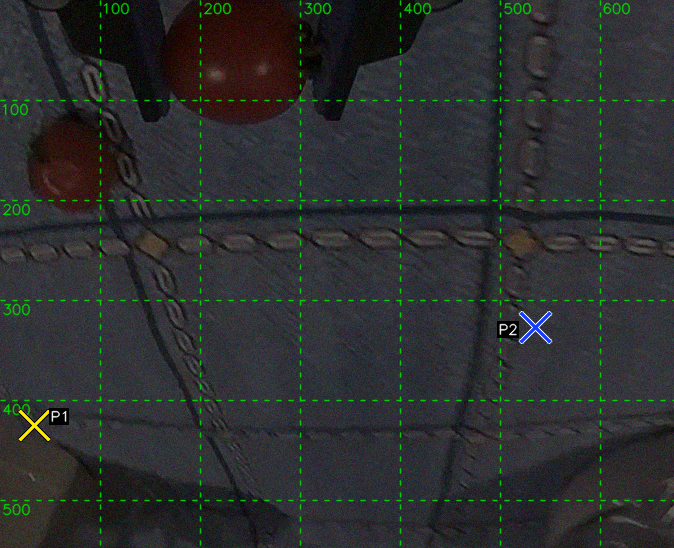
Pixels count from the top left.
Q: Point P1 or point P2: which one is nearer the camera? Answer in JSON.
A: {"value": "point P2"}
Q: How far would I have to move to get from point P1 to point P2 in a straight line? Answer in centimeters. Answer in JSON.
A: {"value_cm": 28.8}
